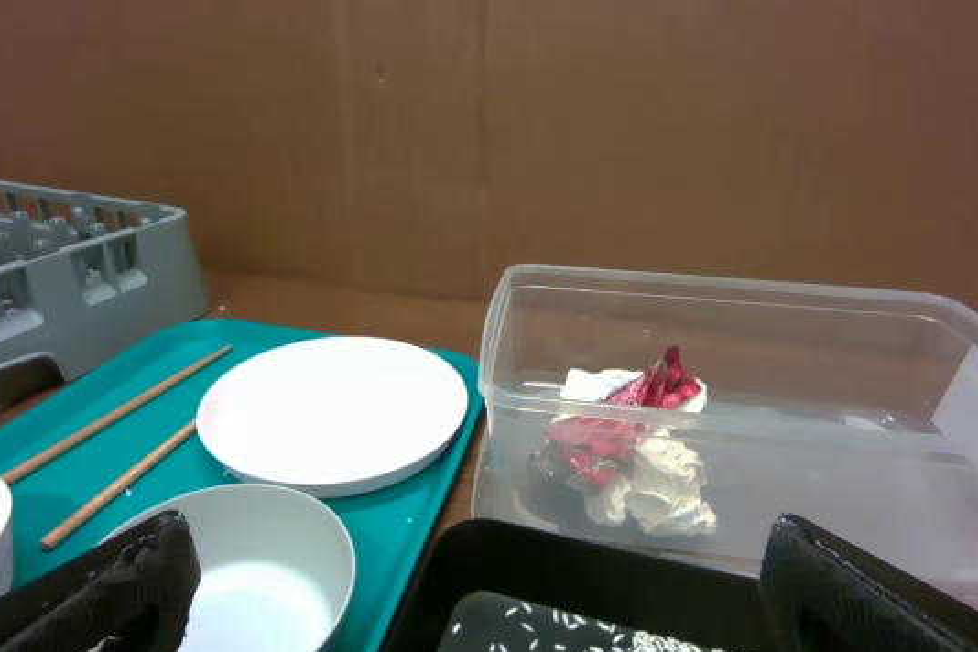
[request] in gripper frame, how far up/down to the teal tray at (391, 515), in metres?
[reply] down 0.175
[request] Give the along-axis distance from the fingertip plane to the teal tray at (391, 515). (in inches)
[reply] 7.9
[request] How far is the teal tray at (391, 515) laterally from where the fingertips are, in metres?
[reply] left 0.052
